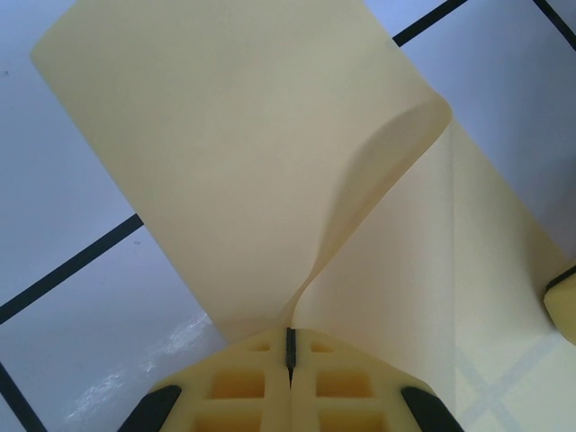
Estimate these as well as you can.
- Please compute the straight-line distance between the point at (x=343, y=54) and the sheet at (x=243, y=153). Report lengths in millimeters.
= 45
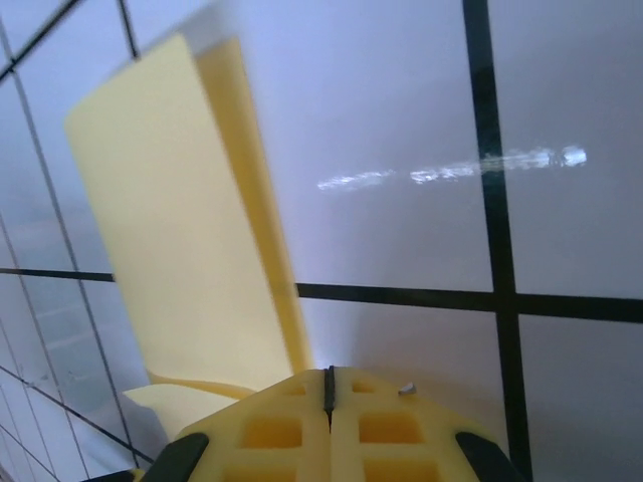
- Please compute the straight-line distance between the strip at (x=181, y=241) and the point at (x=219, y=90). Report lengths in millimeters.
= 52
